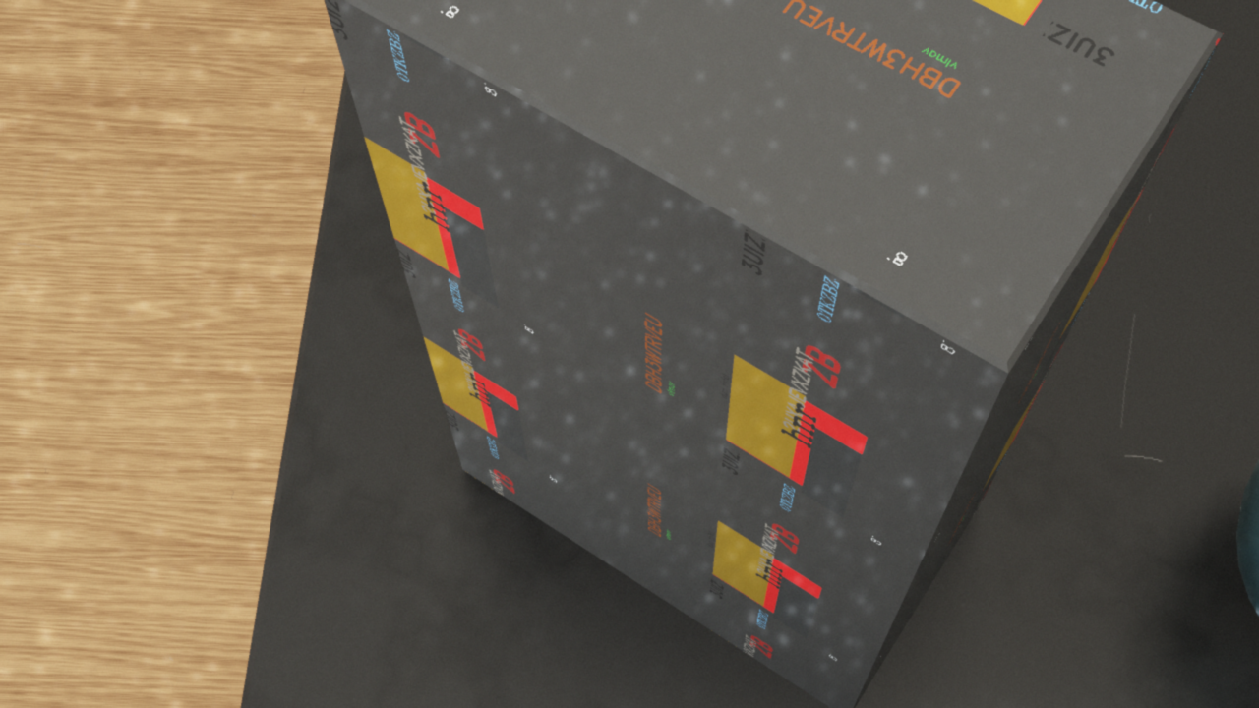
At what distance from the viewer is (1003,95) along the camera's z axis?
0.653 ft

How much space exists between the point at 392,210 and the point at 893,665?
15.8 centimetres

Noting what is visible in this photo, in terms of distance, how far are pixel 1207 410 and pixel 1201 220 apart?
0.053 m

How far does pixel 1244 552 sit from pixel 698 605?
113 mm

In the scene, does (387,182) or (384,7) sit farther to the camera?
(387,182)

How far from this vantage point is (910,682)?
1.116 feet

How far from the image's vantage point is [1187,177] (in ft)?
1.302

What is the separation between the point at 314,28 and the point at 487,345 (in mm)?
1237

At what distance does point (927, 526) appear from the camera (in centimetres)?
23.1

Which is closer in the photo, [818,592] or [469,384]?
[818,592]

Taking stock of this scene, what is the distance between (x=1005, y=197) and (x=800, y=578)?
110mm

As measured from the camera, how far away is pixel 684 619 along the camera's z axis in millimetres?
347

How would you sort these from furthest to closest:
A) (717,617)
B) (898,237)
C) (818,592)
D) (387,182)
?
(717,617), (818,592), (387,182), (898,237)

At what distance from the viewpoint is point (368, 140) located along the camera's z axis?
24.1 cm

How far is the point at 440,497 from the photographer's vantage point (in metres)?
0.361

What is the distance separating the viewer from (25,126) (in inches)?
55.45

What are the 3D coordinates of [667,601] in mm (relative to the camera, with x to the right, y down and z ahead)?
(8, 55, 348)

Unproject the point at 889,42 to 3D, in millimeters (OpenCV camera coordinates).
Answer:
(34, -41, 203)

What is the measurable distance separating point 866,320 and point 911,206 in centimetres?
1.5

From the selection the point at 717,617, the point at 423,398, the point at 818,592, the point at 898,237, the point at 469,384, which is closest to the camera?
the point at 898,237

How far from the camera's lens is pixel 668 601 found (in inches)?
13.67

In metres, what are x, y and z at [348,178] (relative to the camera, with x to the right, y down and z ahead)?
(-0.072, -0.045, 0.401)
